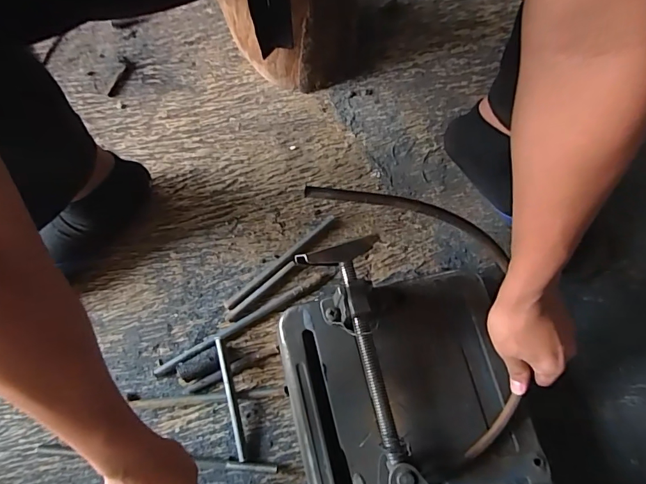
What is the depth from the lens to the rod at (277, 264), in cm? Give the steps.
Edges: (225, 314), (338, 219)
Real size across the line of sight ≈ 20.5 cm
Apparent size = √((338 - 225)² + (314 - 219)²) = 148 px
Focal length ≈ 410 px
Distance = focal length × real size / apparent size = 410 × 20.5 / 148 = 56.8 cm
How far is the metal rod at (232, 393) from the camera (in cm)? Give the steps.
Edges: (218, 336), (243, 465)
Real size across the line of sight ≈ 16.4 cm
Apparent size = √((243 - 218)² + (465 - 336)²) = 131 px
Distance = focal length × real size / apparent size = 410 × 16.4 / 131 = 51.3 cm
